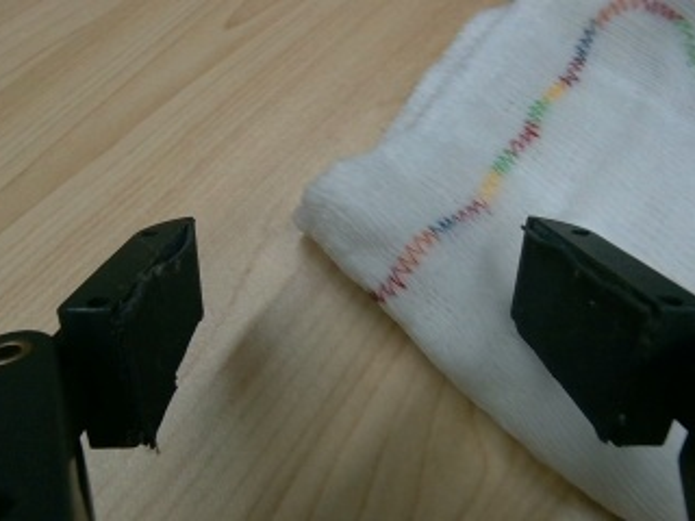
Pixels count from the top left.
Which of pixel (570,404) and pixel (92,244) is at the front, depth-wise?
pixel (570,404)

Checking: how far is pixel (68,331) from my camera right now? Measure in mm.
66 mm

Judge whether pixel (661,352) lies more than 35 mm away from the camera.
yep

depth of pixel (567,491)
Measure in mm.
103 mm

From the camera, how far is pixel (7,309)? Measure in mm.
120 mm

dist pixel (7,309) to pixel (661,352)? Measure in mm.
144 mm

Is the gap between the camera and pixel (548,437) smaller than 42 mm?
nope

